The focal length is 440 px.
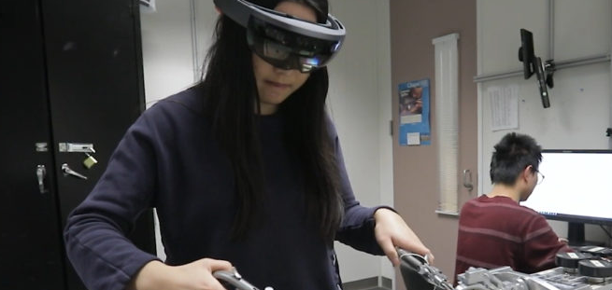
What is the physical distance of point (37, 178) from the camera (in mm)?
2285

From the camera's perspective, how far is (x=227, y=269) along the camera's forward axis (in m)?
0.61

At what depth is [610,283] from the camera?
0.75 m

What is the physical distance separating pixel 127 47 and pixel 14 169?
31.4 inches

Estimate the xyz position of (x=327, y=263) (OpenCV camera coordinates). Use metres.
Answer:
(0.05, 0.25, 0.91)

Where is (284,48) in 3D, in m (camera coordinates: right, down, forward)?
(-0.03, -0.15, 0.73)

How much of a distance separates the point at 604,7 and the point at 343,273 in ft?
8.98

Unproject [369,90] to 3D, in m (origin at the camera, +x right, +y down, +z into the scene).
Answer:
(0.57, -0.48, 3.86)

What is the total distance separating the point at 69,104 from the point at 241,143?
6.11 ft

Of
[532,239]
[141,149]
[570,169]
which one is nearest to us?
[141,149]

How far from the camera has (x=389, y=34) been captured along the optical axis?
377 cm

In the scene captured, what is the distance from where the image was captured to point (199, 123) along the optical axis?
0.84 m

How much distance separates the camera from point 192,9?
331 centimetres

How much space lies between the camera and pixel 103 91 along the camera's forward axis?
2.43 metres

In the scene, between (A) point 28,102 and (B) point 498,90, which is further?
(B) point 498,90

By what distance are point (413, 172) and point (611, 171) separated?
1691mm

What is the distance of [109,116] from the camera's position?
2448 mm

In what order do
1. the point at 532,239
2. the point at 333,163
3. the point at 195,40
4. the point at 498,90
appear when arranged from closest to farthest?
1. the point at 333,163
2. the point at 532,239
3. the point at 498,90
4. the point at 195,40

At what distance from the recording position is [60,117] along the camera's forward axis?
2339 millimetres

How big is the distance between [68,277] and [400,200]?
7.85ft

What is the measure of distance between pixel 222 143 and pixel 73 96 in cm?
185

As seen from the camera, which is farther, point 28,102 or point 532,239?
point 28,102

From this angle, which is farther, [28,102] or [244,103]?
[28,102]
